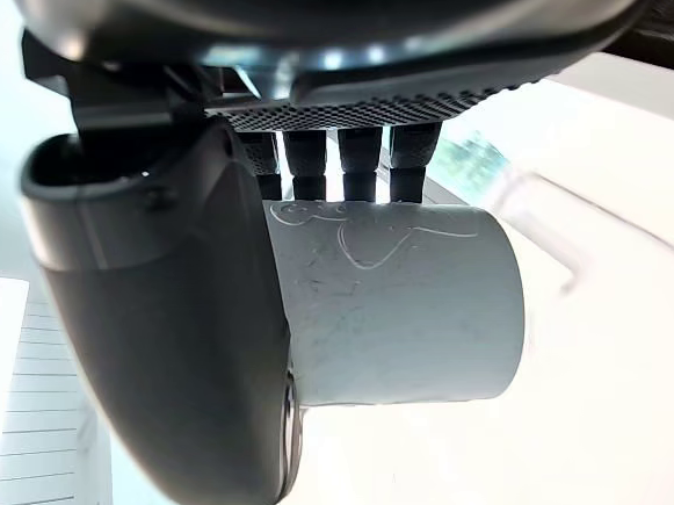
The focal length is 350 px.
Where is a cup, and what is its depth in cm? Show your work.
Position in the image: (398, 303)
Opposite edges: (393, 204), (399, 403)
Apparent size = √((399 - 393)² + (403 - 204)²) = 199 px
Physical size ≈ 6.0 cm
Distance = focal length × physical size / apparent size = 350 × 6.0 / 199 = 10.6 cm
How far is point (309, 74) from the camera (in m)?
0.052
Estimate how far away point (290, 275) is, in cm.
9.5
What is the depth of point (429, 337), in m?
0.097
